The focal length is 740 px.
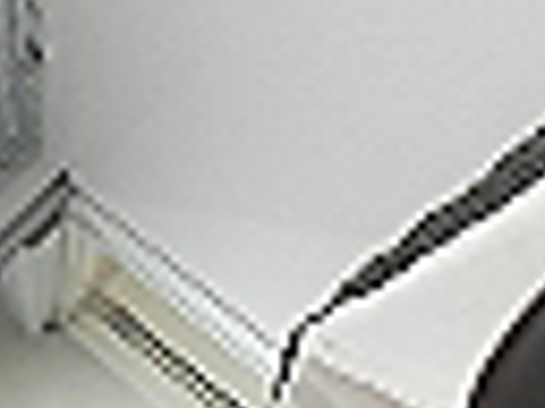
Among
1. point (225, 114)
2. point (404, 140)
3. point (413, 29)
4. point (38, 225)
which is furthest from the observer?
point (38, 225)

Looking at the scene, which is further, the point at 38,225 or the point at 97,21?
the point at 38,225

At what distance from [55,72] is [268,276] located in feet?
1.693

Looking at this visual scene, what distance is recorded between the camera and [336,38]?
800 millimetres

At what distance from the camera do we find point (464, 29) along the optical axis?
2.222 feet

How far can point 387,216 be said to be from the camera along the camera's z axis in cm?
99.4

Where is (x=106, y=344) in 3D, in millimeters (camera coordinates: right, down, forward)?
(-567, 483, 2693)

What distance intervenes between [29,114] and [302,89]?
75.9cm

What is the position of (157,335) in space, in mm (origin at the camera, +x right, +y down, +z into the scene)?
(-398, 463, 2728)

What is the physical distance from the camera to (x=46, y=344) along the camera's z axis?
2.757 m

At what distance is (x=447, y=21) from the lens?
26.93 inches

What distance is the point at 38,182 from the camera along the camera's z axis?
5.193 ft

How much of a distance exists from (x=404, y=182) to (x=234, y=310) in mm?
788

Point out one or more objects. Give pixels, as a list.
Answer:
- matching handle (540, 352)

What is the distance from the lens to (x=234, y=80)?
98.3 centimetres

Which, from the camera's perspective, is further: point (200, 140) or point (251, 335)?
point (251, 335)

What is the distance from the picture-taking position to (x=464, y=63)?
2.324 ft

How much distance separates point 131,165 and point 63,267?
0.957 m
